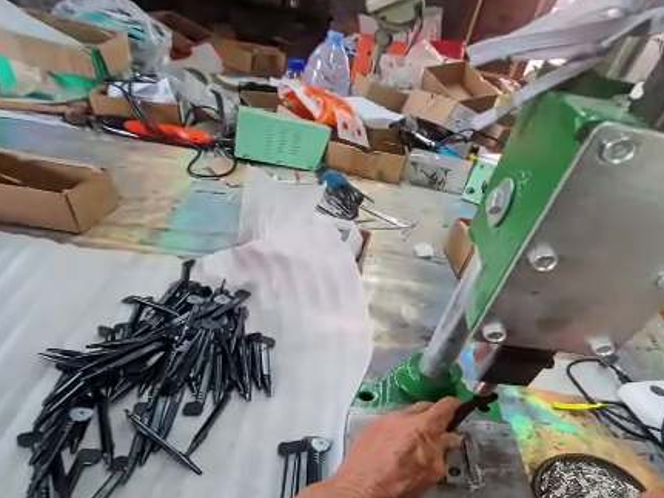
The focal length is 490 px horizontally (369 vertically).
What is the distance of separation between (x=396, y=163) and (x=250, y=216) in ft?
1.717

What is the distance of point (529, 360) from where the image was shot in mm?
237

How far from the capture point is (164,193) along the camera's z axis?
85.4 centimetres

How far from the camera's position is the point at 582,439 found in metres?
0.431

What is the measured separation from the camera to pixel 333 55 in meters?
1.222

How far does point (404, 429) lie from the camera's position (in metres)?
0.280

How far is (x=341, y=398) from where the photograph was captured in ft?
1.446

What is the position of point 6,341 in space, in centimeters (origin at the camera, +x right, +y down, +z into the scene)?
(-30.2, 12.0, 48.4)

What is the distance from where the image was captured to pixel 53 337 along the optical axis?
1.639ft

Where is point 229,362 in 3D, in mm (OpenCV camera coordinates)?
(-103, 152, 483)

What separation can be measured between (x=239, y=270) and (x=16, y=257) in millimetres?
231

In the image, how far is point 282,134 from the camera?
1004 millimetres

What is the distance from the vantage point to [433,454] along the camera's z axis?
0.887 ft

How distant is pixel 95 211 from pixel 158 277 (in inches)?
7.06

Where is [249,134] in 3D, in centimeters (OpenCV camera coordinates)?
(-13.8, -25.4, 99.1)
